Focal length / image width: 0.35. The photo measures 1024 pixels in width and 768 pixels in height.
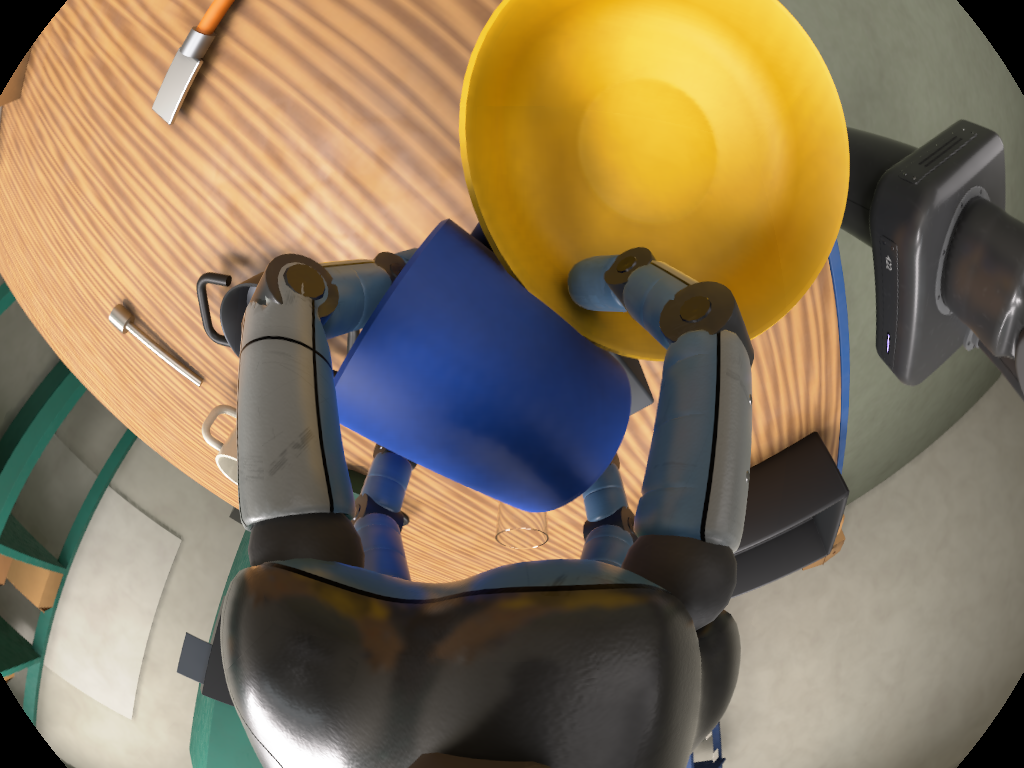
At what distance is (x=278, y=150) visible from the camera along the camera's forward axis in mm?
178

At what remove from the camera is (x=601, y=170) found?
0.119 m

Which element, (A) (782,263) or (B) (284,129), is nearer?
(A) (782,263)

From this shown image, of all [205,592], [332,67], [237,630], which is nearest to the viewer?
[237,630]

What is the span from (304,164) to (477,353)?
0.229 m

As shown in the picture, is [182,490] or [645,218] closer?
[645,218]

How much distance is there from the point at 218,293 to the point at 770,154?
428 mm

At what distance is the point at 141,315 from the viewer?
262 millimetres

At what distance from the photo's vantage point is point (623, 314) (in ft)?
0.425

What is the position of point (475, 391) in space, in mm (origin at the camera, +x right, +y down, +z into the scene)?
(-9, 2, 88)

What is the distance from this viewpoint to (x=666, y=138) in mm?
110

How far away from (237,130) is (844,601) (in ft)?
15.045

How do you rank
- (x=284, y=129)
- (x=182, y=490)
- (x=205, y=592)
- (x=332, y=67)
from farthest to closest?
(x=182, y=490), (x=205, y=592), (x=284, y=129), (x=332, y=67)

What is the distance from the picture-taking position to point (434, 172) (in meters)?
0.201

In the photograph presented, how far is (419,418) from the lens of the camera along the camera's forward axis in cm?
8.8

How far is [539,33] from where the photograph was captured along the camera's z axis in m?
0.072

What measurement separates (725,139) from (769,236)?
47mm

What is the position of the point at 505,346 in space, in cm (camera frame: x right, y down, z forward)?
(-0.2, -1.0, 9.0)

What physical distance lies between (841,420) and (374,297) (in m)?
0.583

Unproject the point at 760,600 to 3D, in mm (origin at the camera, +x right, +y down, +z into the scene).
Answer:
(2658, 2315, 2627)

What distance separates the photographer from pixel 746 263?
0.421ft

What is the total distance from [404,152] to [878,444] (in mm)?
3490

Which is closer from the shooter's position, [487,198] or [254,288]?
[487,198]
